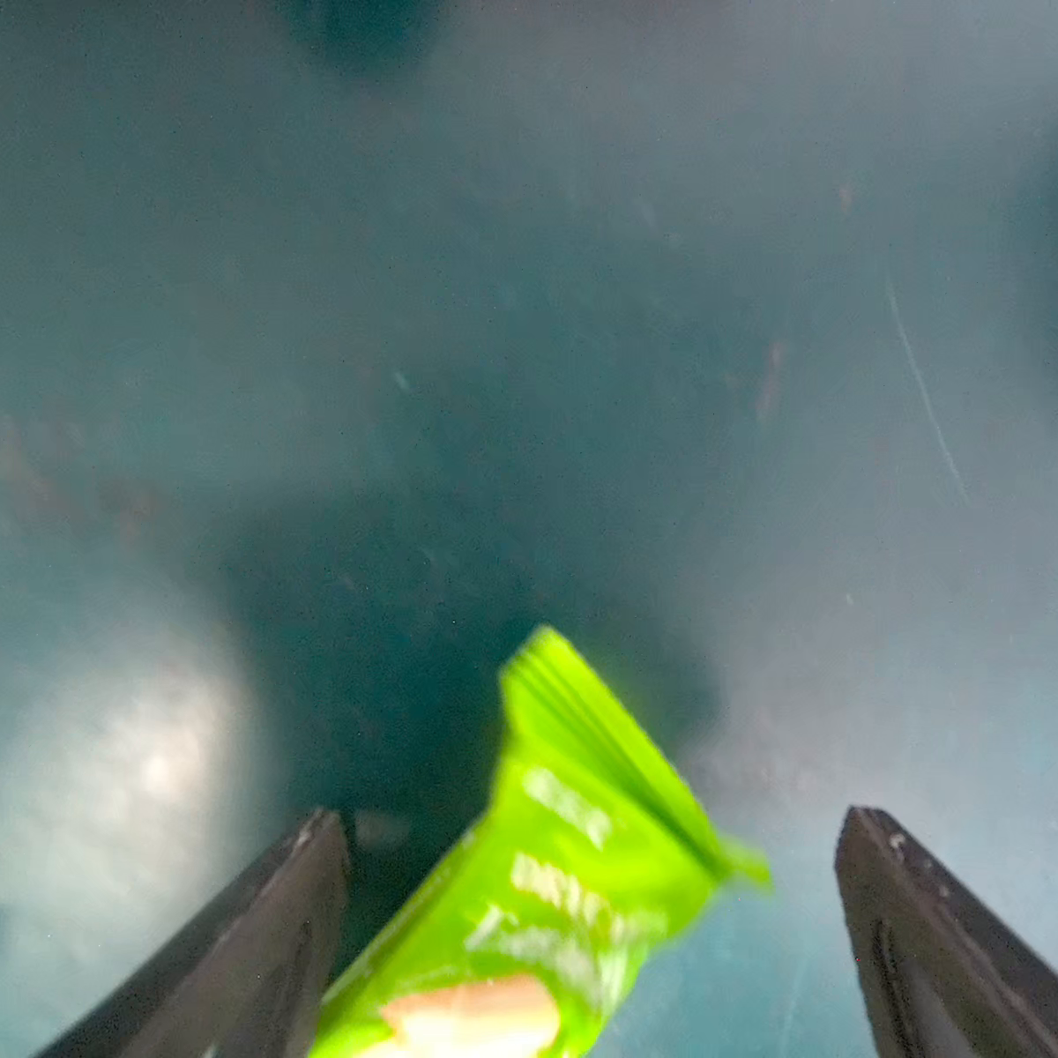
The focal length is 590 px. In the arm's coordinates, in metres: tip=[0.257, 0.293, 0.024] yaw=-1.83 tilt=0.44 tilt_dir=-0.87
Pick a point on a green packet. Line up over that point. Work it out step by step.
Green packet: at (591, 861)
Going straight down, the gripper lands at: (580, 856)
Error right in the picture ≈ 0.000 m
Error up in the picture ≈ 0.003 m
Picture right, in the arm's axes = (cos(yaw), sin(yaw)) = (cos(-1.83), sin(-1.83)) = (-0.256, -0.967)
Picture up, in the arm's axes = (-sin(yaw), cos(yaw)) = (0.967, -0.256)
Move = error right × picture right + error up × picture up = 0.000 × (-0.256, -0.967) + 0.003 × (0.967, -0.256) = (0.003, -0.001) m
Target = tip + move = (0.257, 0.293) + (0.003, -0.001) = (0.260, 0.292) m
Length of the move = √(0.003² + (-0.001)²) = 0.003 m
Lined up before moving (within 0.02 m)? 0.003 < 0.02, so yes
